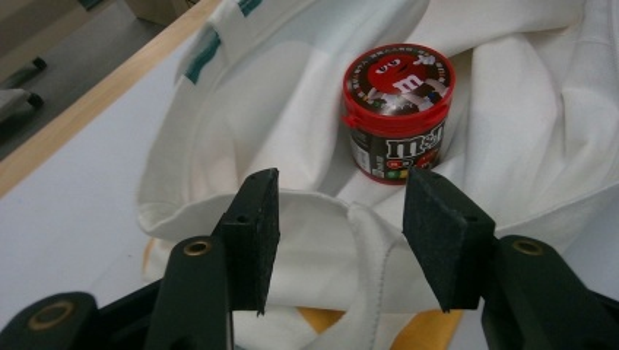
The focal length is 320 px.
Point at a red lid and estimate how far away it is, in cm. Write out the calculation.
Pixel: (400, 76)
Edges: (343, 89), (451, 89)
Span in the image = 451 - 343 = 108 px
Real span ≈ 6.0 cm
Distance from the camera = focal length * real span / span in the image = 320 * 6.0 / 108 = 17.8 cm
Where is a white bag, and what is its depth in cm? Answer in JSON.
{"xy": [529, 156], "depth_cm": 18.9}
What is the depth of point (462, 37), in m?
0.232
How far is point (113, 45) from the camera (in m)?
1.656
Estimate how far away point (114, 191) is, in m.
0.283
